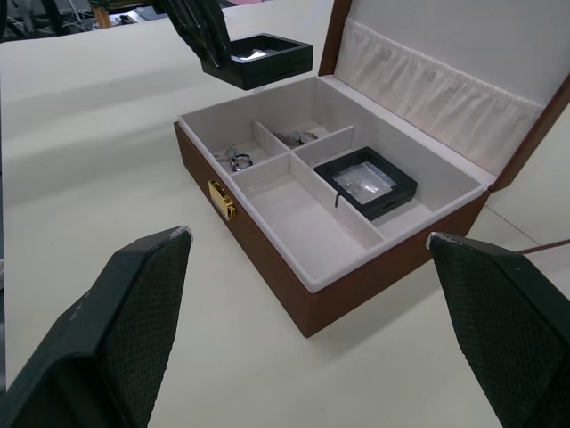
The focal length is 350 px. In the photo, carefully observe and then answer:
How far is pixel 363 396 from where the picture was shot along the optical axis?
210 millimetres

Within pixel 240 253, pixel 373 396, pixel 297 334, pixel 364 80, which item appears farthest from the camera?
pixel 364 80

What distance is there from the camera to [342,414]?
20.3 centimetres

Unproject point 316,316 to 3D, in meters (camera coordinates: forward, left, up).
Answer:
(0.219, -0.019, -0.065)

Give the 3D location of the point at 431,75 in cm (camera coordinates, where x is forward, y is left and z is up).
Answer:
(29.8, -12.5, 11.8)

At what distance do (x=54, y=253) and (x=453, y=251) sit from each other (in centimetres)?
30.3

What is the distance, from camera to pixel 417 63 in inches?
12.06

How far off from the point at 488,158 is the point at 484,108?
0.04 m

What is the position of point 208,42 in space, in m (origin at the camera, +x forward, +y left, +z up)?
(0.256, 0.057, 0.126)

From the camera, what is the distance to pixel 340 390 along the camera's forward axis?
0.21 metres

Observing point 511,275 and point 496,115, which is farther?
point 496,115

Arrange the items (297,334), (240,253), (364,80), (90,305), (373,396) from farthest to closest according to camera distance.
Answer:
1. (364,80)
2. (240,253)
3. (297,334)
4. (373,396)
5. (90,305)

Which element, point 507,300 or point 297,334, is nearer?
point 507,300

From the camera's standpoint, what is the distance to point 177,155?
37.5 centimetres

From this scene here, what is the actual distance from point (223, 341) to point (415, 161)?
217 millimetres

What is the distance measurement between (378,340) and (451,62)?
8.96 inches

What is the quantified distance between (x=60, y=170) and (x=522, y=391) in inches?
16.18

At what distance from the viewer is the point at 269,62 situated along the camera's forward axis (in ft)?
0.89

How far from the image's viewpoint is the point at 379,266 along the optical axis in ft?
0.75

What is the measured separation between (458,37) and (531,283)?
0.899 feet

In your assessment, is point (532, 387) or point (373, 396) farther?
point (373, 396)

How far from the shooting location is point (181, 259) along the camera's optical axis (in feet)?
0.31

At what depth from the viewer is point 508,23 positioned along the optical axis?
0.804 feet
